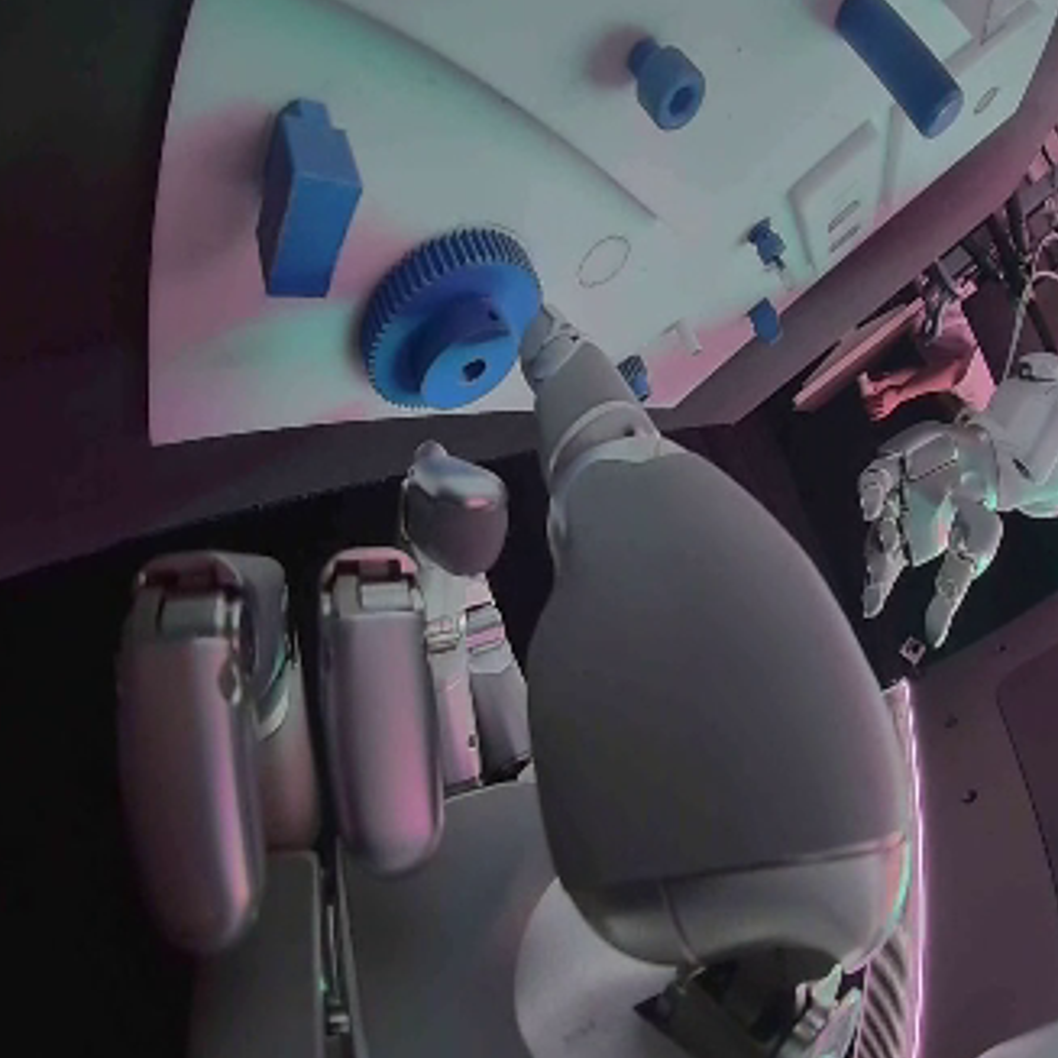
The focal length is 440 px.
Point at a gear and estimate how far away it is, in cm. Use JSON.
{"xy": [454, 315], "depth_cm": 11.4}
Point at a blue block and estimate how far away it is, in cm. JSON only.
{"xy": [302, 189], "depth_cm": 5.2}
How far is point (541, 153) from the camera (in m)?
0.10
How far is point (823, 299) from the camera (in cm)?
36.1
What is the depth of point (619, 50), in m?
0.07
